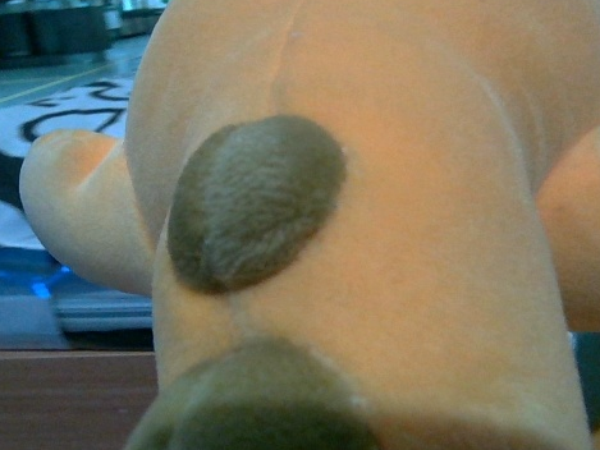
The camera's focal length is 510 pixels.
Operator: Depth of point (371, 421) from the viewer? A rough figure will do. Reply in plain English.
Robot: Its depth is about 63 millimeters.
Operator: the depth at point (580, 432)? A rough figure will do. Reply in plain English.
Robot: 70 millimeters or so.
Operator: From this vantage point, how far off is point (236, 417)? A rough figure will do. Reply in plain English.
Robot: 65 millimeters.
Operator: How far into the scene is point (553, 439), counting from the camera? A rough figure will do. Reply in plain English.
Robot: Somewhere near 66 millimeters.
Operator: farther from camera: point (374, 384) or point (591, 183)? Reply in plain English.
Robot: Point (591, 183) sits farther back.
